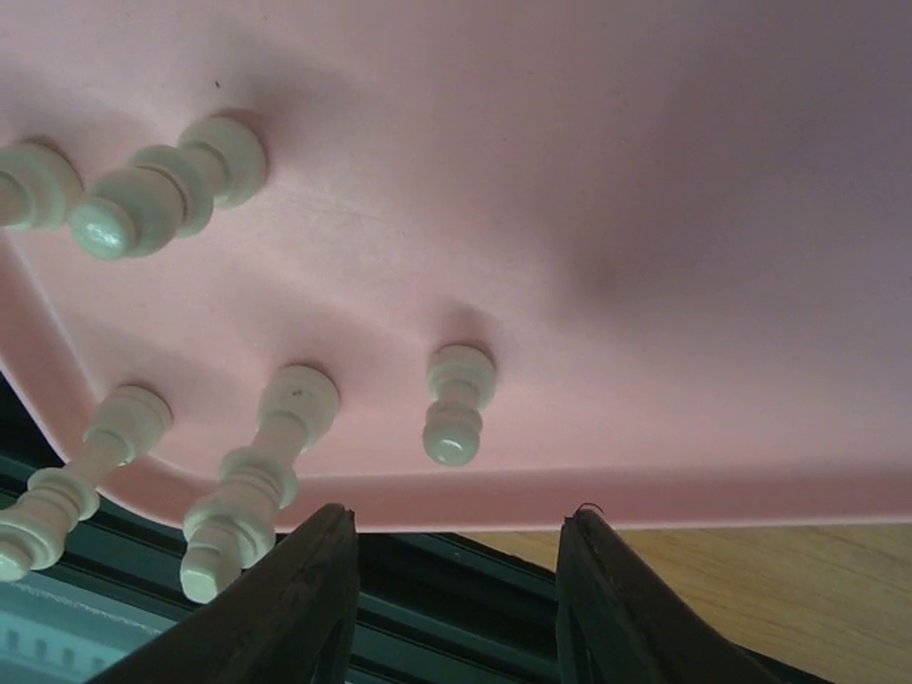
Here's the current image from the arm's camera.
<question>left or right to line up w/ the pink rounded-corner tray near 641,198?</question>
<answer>right</answer>
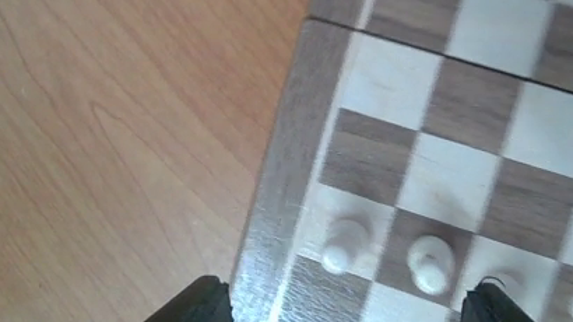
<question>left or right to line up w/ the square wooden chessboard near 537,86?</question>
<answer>right</answer>
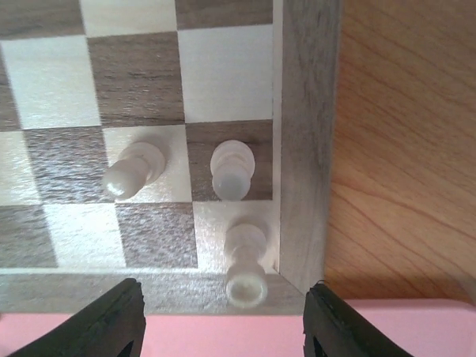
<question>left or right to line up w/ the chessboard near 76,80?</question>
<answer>left</answer>
